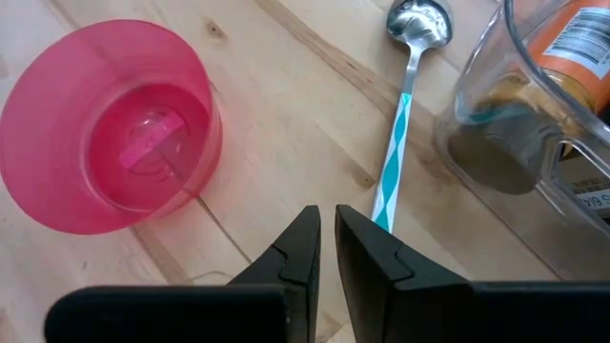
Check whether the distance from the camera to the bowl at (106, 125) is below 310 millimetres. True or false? true
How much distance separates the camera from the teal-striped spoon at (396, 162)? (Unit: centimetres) approximately 17.8 centimetres
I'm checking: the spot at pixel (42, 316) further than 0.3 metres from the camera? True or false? false
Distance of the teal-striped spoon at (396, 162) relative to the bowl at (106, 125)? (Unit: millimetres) approximately 189 millimetres
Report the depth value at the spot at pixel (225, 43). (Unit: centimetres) approximately 21.6 centimetres
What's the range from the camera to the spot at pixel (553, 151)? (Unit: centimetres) approximately 13.4 centimetres
